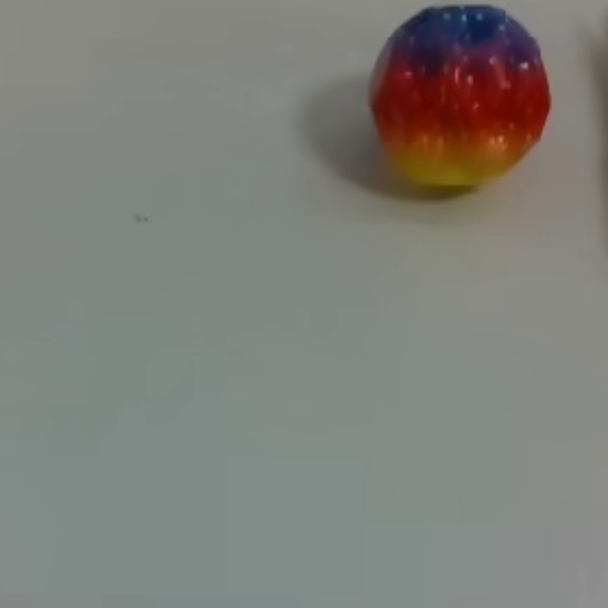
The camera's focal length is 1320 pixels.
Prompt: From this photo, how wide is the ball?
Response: 68 mm.

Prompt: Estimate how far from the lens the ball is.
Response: 490 mm.

